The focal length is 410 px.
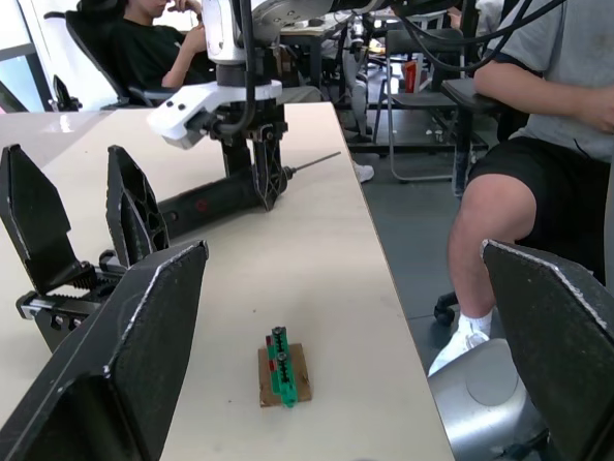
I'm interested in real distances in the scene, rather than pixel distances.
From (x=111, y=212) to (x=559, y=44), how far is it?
3.018ft

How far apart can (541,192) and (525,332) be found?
797 mm

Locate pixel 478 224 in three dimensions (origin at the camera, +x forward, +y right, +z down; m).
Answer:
(0.783, 0.332, -0.012)

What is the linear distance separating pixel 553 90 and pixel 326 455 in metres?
0.86

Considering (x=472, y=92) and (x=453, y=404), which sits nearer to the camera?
(x=453, y=404)

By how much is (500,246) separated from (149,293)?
77 millimetres

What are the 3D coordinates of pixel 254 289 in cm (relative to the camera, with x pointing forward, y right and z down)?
(30.2, -3.8, 4.3)

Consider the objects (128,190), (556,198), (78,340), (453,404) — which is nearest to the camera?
(78,340)

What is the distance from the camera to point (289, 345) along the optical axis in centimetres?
25.1

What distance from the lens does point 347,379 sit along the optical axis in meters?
0.23

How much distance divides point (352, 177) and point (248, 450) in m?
0.32

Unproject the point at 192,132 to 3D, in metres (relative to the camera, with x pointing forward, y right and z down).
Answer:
(0.337, -0.094, -0.081)

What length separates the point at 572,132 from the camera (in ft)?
2.64

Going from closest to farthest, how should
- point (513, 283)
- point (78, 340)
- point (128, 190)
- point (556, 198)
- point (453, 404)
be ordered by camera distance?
1. point (78, 340)
2. point (513, 283)
3. point (128, 190)
4. point (453, 404)
5. point (556, 198)

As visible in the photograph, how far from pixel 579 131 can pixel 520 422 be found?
683mm

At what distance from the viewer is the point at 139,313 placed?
0.07m

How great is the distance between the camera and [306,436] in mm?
206

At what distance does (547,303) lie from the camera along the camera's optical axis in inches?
2.92

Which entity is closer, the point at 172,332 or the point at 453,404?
the point at 172,332

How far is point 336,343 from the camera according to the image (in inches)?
10.10

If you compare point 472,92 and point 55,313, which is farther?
point 472,92

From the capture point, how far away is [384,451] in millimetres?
198

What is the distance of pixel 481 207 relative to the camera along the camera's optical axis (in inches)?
30.68
